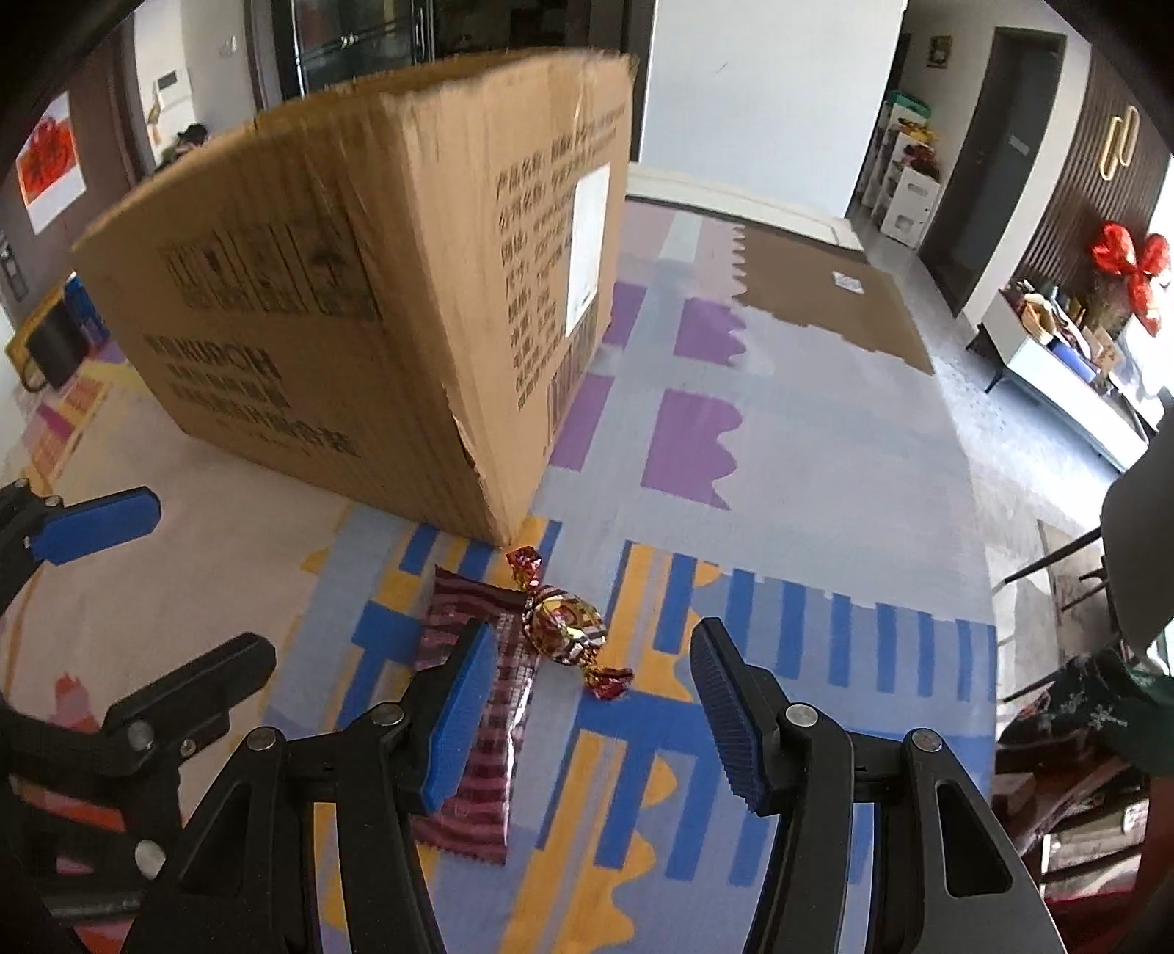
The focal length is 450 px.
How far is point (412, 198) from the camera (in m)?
0.053
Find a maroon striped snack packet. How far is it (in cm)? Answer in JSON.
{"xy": [470, 826], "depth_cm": 11.1}
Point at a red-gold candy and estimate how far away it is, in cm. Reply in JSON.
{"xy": [564, 627], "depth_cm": 13.0}
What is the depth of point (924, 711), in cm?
13.5
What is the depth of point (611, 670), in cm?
13.7
